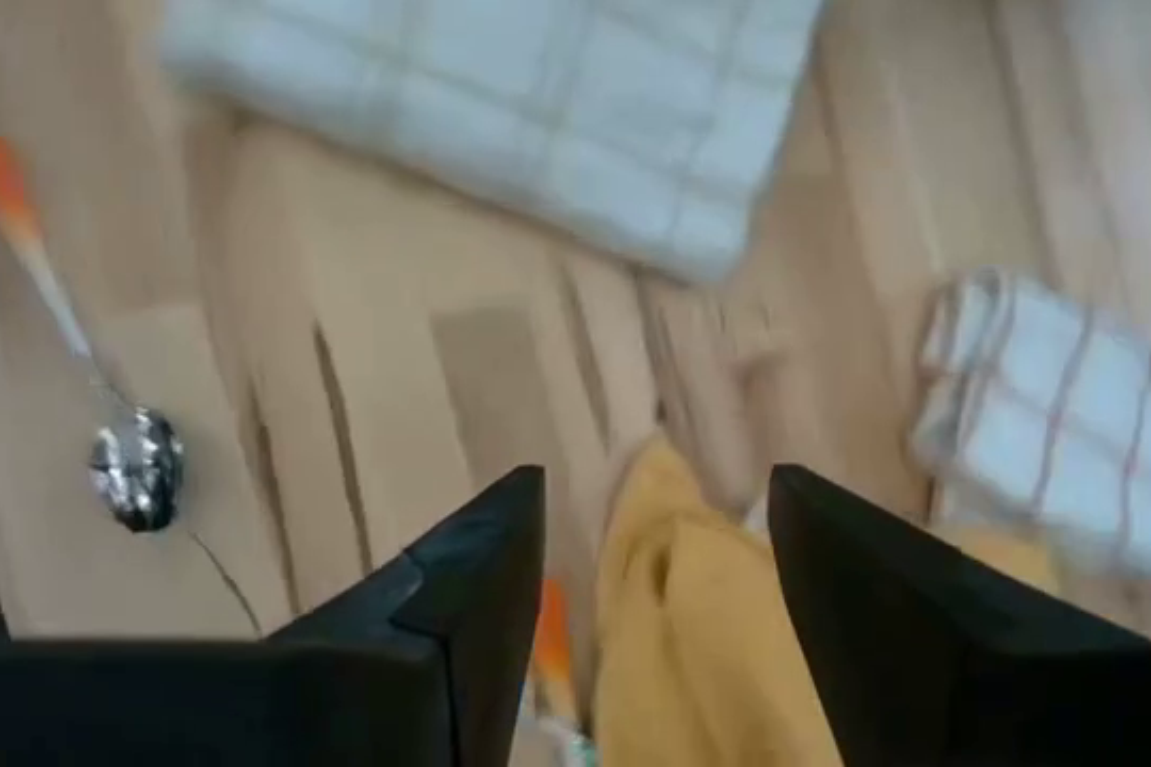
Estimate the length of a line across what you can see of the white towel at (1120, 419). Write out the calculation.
Real size ≈ 12.9 cm
Endpoints: (1078, 558), (1146, 338)
Apparent size = √((1146 - 1078)² + (558 - 338)²) = 230 px
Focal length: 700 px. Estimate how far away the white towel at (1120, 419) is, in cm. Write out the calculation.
Distance = focal length · real size / apparent size = 700 · 12.9 / 230 = 39.3 cm
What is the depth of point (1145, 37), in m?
0.418
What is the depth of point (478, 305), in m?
0.315
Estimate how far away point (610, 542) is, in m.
0.320
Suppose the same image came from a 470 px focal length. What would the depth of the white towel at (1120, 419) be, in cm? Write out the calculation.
Distance = focal length · real size / apparent size = 470 · 12.9 / 230 = 26.4 cm
